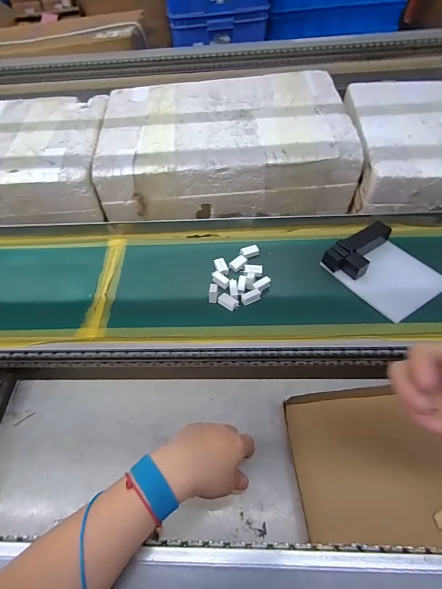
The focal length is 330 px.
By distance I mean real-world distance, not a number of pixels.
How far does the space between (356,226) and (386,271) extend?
9.0 cm

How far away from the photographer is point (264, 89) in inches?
25.23

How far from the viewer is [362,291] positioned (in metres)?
0.46

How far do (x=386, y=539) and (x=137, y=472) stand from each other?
30.9 centimetres

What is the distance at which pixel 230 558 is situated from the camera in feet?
1.01

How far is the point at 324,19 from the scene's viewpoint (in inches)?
64.25

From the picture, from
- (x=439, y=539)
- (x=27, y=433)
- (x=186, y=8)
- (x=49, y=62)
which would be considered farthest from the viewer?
(x=186, y=8)

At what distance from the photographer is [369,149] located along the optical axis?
0.56m

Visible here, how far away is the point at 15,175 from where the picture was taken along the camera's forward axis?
1.758 feet

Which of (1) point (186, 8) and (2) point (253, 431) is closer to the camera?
(2) point (253, 431)

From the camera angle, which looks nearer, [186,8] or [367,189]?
[367,189]

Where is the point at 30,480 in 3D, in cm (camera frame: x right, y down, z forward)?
(-25.1, 24.2, 44.3)

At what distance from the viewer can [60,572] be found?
26.4 centimetres

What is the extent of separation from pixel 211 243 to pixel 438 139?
0.43 metres

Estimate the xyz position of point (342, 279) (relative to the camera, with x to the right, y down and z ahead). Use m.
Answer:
(0.168, -0.023, 0.471)

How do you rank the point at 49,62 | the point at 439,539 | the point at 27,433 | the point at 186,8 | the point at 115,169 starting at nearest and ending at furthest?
the point at 439,539
the point at 27,433
the point at 115,169
the point at 49,62
the point at 186,8

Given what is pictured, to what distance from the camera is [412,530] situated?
414 mm

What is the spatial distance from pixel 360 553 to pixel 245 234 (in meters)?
0.40

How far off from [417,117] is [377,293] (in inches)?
15.17

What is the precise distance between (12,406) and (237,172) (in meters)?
0.51

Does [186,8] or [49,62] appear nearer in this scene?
[49,62]

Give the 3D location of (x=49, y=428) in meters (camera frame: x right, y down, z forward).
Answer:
(-0.245, 0.190, 0.477)

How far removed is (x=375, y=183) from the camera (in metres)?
0.54
